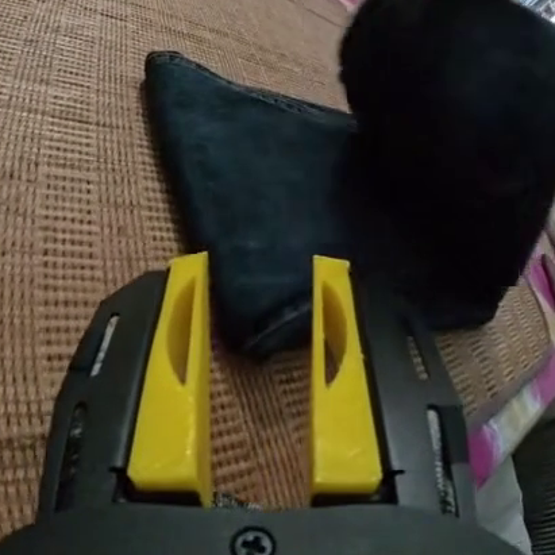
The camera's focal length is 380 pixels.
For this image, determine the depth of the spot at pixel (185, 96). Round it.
approximately 37 centimeters
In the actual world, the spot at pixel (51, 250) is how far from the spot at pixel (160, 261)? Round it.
approximately 9 centimeters
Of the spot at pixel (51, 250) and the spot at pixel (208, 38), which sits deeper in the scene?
the spot at pixel (208, 38)
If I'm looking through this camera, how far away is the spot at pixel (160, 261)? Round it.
approximately 30 centimeters
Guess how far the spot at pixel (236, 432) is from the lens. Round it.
approximately 27 centimeters
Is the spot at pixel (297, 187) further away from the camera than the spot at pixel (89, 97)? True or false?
true
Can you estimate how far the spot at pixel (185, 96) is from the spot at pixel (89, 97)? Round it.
approximately 10 centimeters
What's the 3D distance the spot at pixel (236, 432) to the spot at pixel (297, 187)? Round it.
approximately 26 centimeters
